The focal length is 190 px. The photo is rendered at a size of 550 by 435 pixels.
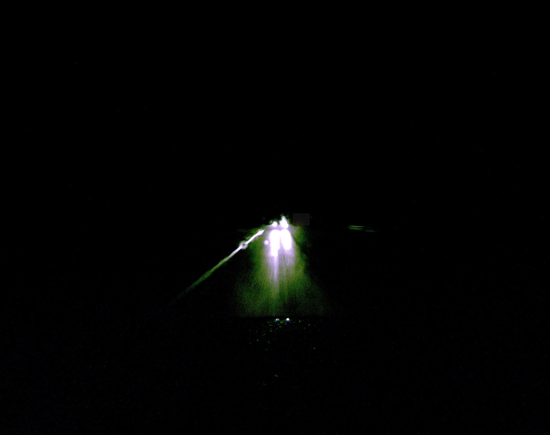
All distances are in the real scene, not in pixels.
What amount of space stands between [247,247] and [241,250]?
1356 millimetres

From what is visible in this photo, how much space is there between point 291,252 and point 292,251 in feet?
0.49

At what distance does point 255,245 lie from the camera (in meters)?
12.2

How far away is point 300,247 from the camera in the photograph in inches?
421

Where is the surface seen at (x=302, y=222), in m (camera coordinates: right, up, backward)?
(5.61, -0.55, -40.67)

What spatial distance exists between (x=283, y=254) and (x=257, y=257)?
1327 millimetres

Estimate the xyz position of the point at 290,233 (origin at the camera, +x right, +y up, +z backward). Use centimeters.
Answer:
(152, -147, -2076)

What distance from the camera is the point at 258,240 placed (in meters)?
14.8

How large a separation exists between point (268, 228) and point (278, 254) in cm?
2111

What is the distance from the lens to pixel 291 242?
13.3m

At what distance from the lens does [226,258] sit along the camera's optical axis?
7.72 meters

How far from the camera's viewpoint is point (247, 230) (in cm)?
2170

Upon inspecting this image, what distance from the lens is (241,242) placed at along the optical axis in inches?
490

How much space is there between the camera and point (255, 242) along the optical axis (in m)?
13.8

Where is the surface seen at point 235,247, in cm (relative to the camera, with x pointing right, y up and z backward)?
(-210, -143, -1011)

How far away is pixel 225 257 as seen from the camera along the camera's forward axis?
7776 mm
